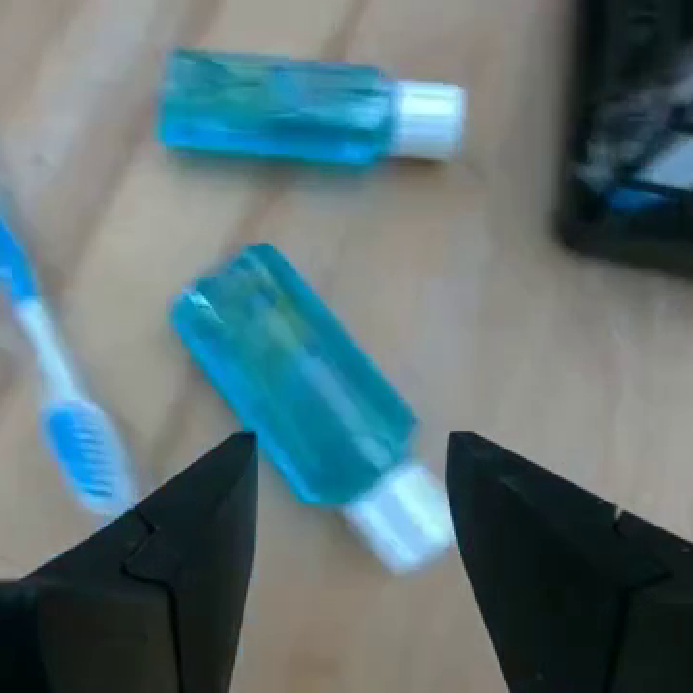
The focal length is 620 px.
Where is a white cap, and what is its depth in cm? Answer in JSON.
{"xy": [397, 513], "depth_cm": 14.7}
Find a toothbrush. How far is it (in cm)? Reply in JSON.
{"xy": [81, 434], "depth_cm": 15.5}
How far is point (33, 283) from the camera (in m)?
0.180
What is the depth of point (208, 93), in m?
0.186
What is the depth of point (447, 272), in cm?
19.2
